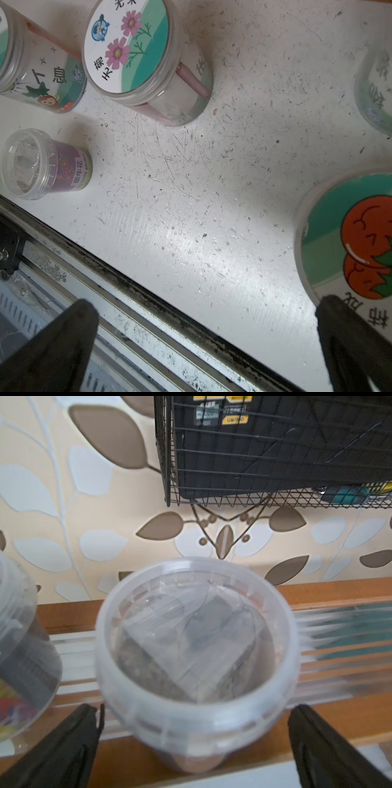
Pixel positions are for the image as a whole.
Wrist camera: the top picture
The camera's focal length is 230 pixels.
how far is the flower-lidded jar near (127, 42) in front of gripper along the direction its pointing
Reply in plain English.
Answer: The fingertips would come level with the flower-lidded jar near (127, 42) after a forward move of 5.2in.
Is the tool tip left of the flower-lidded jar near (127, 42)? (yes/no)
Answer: no
